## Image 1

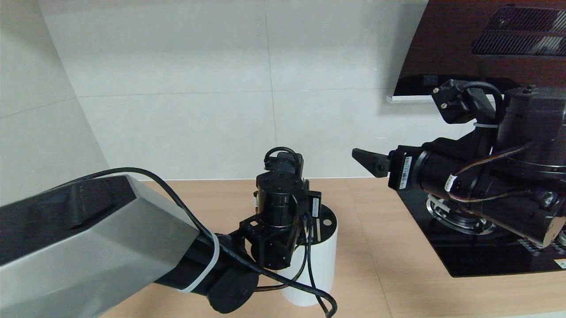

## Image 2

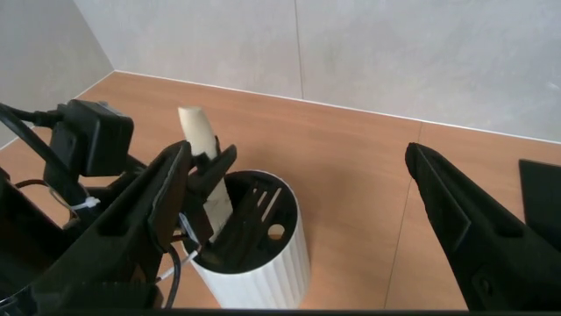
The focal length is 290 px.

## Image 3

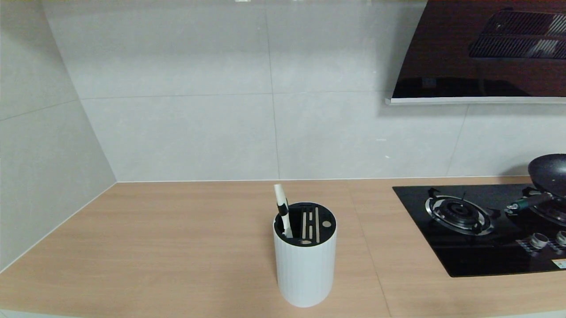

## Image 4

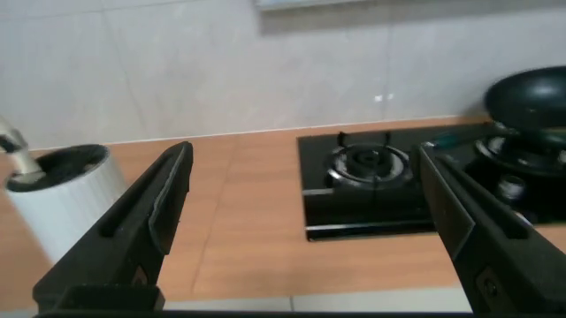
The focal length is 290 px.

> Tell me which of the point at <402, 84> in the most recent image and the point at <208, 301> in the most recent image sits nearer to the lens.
point at <208, 301> in the most recent image
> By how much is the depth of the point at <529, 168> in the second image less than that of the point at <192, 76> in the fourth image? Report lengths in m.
0.302
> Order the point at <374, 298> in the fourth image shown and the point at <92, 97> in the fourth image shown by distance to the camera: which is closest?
point at <374, 298> in the fourth image shown
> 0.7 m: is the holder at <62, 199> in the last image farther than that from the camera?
no
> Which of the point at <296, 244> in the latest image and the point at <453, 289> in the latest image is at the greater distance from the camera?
point at <296, 244> in the latest image
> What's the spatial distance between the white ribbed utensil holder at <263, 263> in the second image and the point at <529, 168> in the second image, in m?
0.606
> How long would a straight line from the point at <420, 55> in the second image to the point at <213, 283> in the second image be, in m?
0.597
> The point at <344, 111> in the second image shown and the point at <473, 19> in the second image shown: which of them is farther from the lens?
point at <344, 111> in the second image shown
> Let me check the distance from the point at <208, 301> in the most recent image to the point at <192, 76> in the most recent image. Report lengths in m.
0.664
